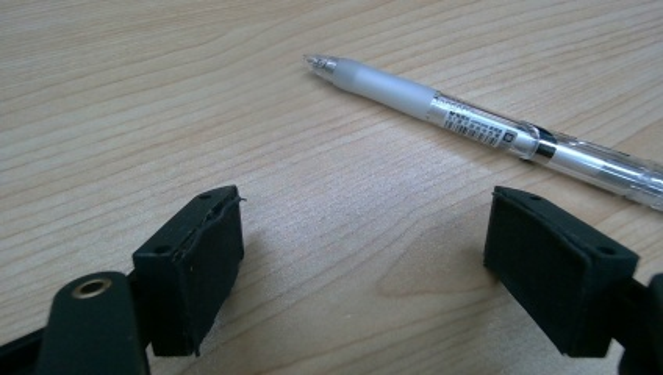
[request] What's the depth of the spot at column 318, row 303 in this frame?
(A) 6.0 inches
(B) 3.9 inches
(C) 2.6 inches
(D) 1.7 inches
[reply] B
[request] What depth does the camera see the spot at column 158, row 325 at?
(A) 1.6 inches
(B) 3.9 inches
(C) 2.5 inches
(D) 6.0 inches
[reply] C
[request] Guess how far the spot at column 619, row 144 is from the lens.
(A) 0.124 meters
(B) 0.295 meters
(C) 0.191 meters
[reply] A
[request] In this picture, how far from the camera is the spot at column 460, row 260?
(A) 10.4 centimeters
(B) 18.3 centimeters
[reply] A
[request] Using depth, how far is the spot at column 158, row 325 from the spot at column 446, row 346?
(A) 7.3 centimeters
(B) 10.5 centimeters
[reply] A
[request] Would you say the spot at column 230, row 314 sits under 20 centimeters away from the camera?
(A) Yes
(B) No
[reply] A
